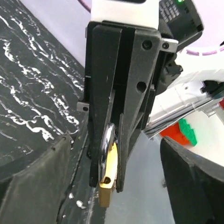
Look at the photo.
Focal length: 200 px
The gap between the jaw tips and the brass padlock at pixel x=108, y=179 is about 0.03 metres.
